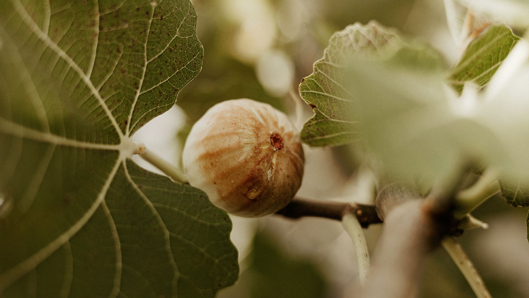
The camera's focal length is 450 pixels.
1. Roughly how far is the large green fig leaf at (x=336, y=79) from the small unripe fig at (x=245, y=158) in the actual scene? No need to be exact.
About 4 centimetres.
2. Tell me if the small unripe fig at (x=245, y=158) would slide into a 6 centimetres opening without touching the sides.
Yes.
